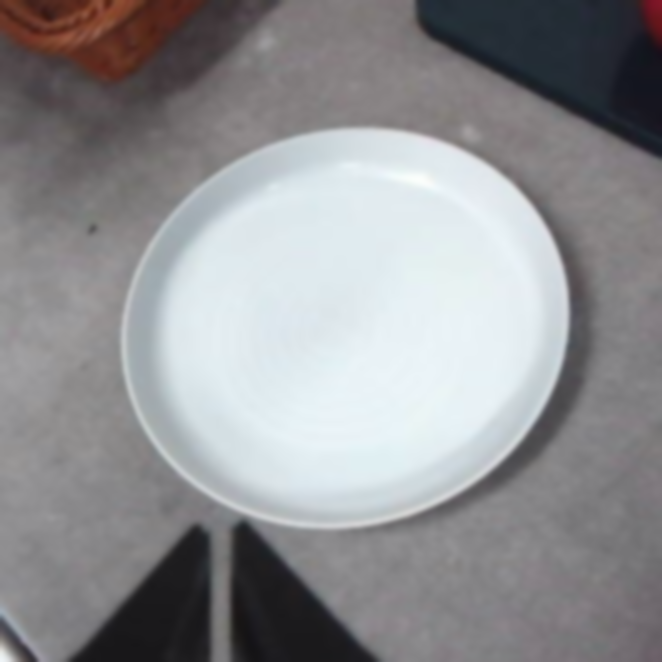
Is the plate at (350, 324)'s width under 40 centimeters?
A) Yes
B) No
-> A
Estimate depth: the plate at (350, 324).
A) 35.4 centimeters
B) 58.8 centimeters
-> A
